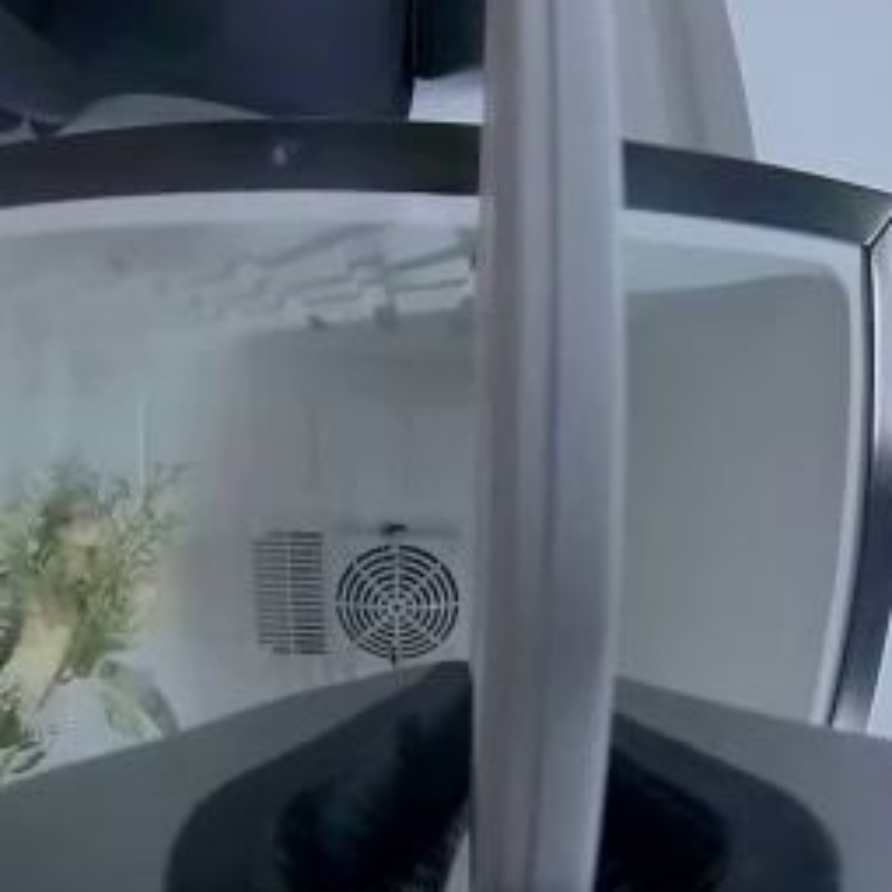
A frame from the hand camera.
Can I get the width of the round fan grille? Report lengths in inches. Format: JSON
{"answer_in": 3.0}
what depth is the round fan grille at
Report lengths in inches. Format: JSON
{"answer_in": 12.9}
